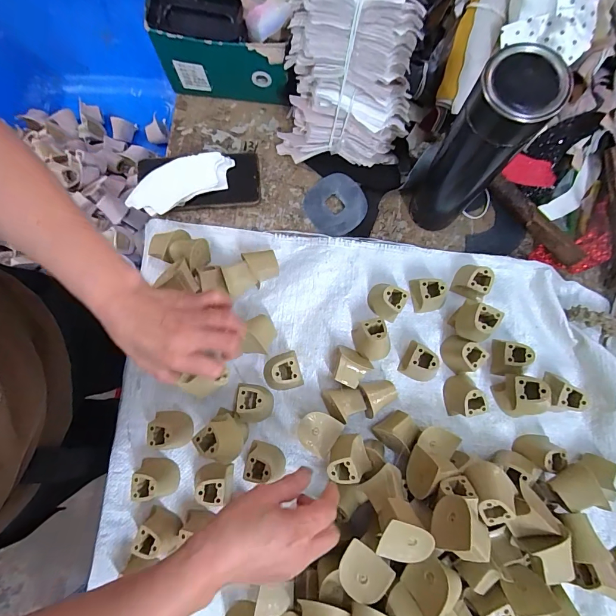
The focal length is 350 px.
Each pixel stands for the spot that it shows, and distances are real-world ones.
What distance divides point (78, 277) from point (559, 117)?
21.72 inches

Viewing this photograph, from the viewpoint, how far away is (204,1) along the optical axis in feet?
1.34

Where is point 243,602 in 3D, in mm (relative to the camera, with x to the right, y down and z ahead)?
(-72, 330, 387)

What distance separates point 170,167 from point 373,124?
26.9 cm

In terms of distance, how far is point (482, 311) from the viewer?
38.4 centimetres

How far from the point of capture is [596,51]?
37.9 cm

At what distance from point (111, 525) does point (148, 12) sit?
2.004 feet

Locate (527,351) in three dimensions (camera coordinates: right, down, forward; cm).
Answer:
(25.5, 5.0, 40.1)

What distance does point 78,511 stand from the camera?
40.86 inches

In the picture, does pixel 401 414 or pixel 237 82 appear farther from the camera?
pixel 237 82

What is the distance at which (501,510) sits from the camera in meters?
0.32

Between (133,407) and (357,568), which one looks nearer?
(357,568)

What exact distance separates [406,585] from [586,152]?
22.15 inches

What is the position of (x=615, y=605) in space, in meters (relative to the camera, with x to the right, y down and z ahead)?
(0.333, 0.323, 0.375)

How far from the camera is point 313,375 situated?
1.423ft

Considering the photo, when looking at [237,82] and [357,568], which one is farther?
[237,82]

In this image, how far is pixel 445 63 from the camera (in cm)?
41.9

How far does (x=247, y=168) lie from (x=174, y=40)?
6.43 inches

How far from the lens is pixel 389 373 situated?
437 mm

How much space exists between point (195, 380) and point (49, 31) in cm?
83.0

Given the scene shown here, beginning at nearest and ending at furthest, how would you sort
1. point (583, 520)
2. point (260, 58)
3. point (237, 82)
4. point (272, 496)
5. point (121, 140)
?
1. point (272, 496)
2. point (583, 520)
3. point (260, 58)
4. point (237, 82)
5. point (121, 140)

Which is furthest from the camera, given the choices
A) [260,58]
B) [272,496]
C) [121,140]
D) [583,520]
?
[121,140]

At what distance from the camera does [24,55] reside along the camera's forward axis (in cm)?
72.6
